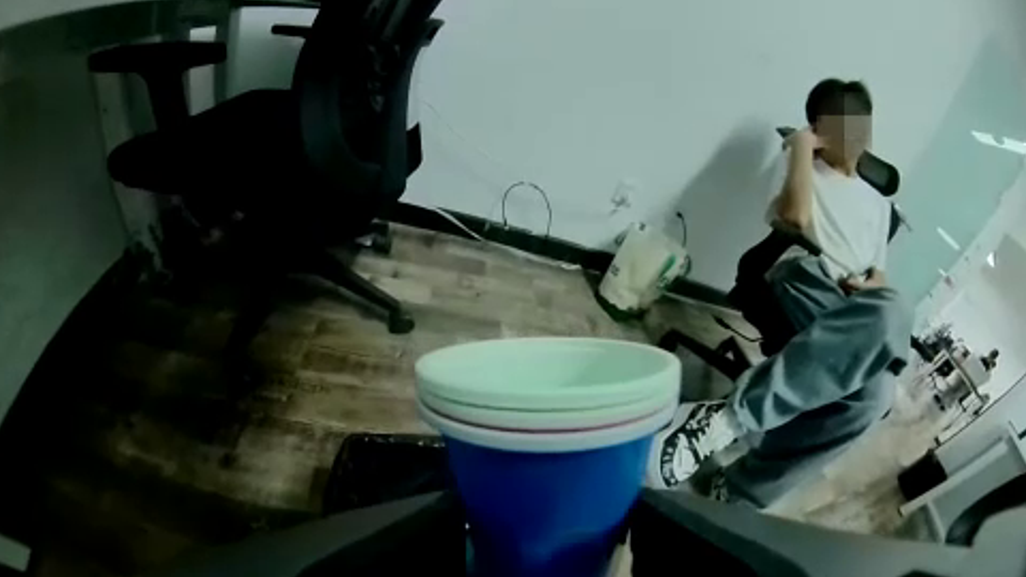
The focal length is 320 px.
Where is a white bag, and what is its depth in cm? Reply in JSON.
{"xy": [648, 259], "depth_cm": 108.2}
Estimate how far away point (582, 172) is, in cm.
108.3
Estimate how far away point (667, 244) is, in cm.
109.4
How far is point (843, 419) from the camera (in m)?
0.53
